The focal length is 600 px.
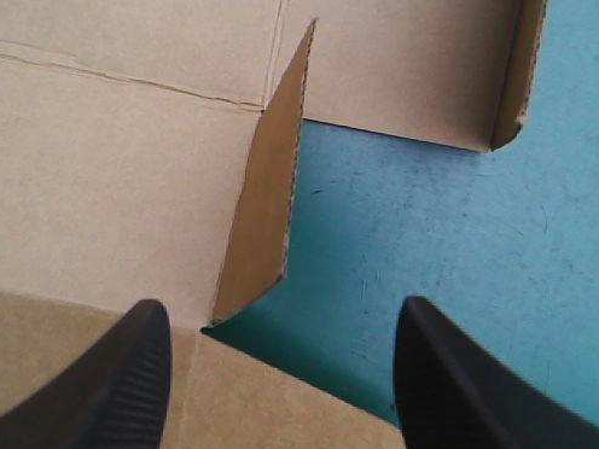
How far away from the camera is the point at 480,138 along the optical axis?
27.1 centimetres

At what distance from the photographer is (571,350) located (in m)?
0.279

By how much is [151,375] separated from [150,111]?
0.183 metres

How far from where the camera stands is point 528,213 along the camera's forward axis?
0.901ft

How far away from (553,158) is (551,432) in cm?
22.0

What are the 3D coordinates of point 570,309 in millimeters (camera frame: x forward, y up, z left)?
(277, -37, -120)

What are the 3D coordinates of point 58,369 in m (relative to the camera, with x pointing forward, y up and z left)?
(0.251, -0.061, 0.101)

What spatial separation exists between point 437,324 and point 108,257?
0.196 metres

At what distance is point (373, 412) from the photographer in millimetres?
280

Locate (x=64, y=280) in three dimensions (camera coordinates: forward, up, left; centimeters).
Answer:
(26.8, -2.5, 10.6)

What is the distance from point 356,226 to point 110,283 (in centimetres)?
11.5

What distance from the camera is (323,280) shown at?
275 millimetres

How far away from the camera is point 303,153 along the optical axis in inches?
10.70

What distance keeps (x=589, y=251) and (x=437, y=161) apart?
78 millimetres

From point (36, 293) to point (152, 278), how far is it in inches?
2.02

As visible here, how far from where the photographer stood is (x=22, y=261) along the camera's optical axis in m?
0.266

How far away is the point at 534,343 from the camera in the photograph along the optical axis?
10.95 inches

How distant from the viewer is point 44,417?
0.078 m
